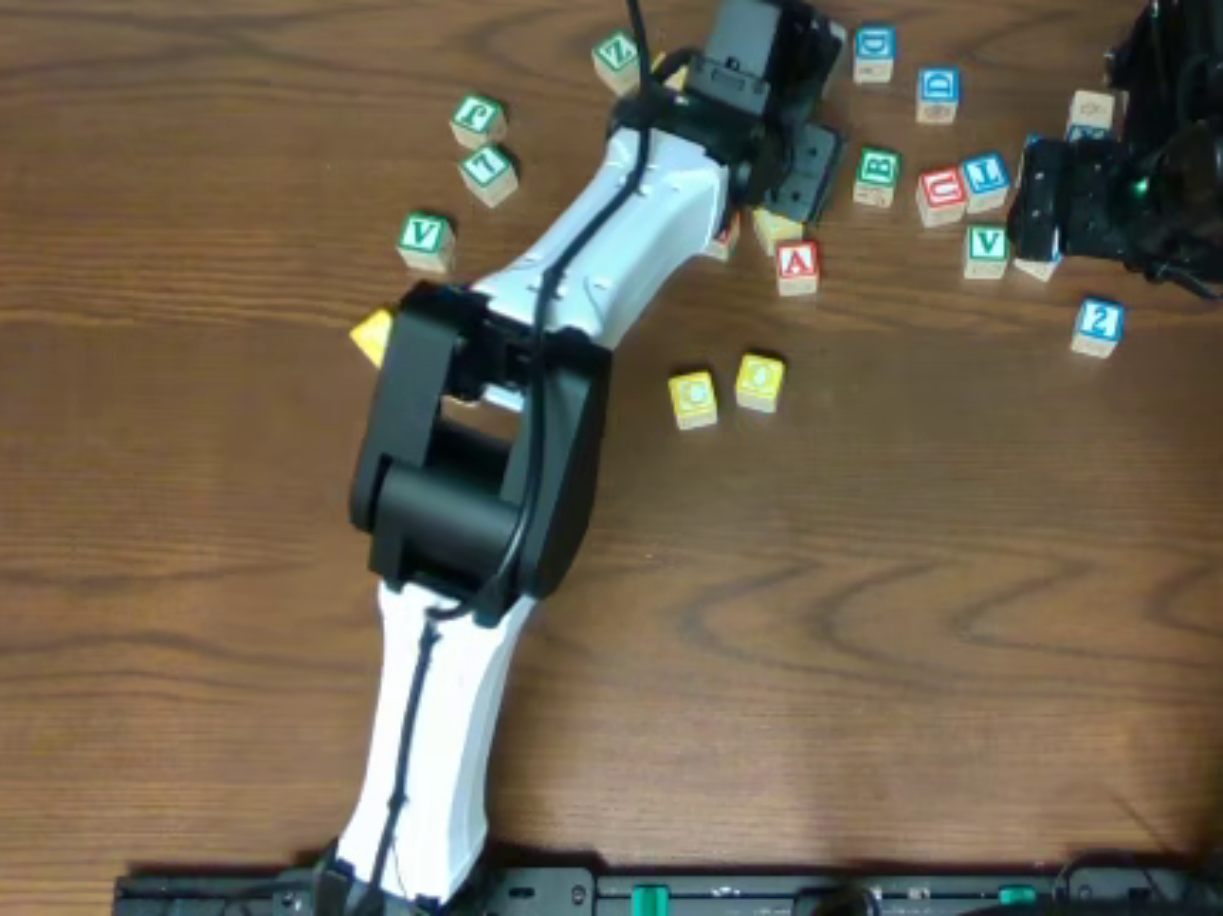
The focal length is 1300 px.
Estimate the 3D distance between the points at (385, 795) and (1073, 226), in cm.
46.2
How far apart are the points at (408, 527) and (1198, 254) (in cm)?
44.9
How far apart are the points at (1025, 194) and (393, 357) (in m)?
0.367
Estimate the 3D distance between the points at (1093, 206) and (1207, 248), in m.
0.071
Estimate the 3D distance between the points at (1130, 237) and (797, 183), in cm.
24.8
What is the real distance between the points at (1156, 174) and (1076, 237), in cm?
6.1
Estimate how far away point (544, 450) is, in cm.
53.6
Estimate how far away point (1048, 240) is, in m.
0.735
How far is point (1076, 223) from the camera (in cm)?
71.0
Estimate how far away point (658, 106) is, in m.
0.696
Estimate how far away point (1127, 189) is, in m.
0.694
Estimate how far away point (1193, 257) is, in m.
0.723
